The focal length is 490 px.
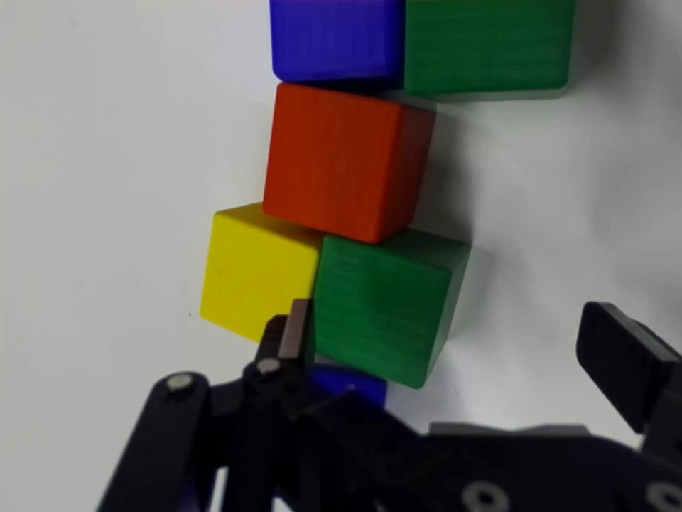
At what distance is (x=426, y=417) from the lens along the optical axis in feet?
0.798

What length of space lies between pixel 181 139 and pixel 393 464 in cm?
22.8

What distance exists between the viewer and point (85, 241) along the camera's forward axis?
0.309 m

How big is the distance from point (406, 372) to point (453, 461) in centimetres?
10.8

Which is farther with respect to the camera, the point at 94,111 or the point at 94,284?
the point at 94,284

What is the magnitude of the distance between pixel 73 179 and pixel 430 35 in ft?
0.797

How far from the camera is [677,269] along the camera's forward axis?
0.186 m

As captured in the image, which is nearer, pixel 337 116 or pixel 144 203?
pixel 337 116

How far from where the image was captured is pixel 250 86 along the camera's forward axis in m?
0.239

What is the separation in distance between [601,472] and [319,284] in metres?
0.126

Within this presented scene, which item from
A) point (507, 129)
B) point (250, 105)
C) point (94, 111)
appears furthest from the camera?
point (94, 111)

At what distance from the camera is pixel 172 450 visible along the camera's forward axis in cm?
8.7

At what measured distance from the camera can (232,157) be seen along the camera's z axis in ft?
0.829

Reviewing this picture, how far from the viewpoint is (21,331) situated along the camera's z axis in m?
0.356

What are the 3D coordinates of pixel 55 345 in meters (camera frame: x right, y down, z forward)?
(-0.200, 0.063, 0.345)

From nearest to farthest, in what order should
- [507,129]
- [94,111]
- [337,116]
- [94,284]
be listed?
[337,116], [507,129], [94,111], [94,284]

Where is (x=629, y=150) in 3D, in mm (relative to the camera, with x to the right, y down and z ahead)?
(110, -40, 183)

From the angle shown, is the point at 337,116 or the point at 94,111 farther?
the point at 94,111

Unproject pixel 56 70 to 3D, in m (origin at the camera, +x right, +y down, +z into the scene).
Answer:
(-0.165, -0.108, 0.286)

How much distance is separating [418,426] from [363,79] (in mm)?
170

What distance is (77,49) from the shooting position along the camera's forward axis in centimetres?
27.6

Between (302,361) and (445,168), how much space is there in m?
0.123

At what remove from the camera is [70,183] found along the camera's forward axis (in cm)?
30.2
